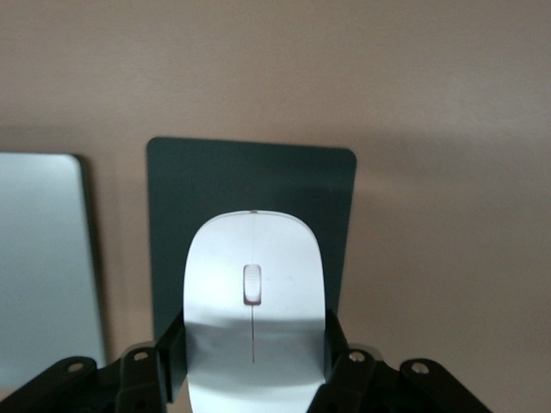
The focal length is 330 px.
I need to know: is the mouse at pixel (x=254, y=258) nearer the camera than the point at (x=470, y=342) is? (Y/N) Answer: Y.
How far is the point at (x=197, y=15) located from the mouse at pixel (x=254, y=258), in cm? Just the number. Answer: 19.1
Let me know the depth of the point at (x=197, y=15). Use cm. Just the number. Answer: 23.3
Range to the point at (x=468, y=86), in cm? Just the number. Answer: 24.8
